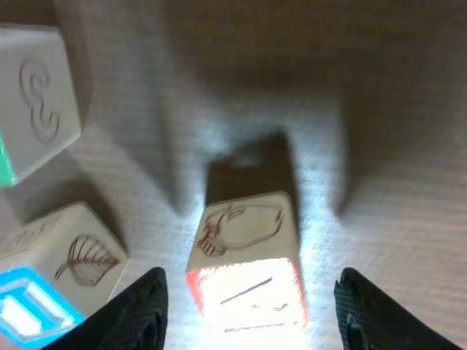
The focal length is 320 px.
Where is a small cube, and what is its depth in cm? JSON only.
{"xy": [243, 275], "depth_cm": 7.9}
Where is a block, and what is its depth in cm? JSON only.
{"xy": [43, 283], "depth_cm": 8.6}
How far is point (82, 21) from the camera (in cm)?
8.0
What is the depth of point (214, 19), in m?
0.079
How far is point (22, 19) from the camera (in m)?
0.081
